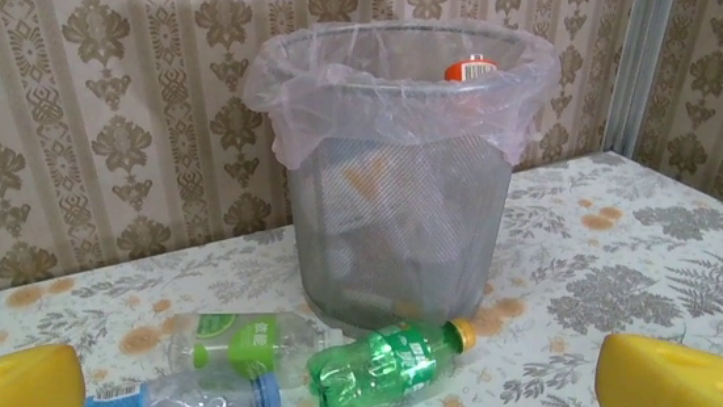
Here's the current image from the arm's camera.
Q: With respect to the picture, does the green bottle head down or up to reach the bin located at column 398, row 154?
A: up
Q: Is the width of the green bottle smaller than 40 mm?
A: no
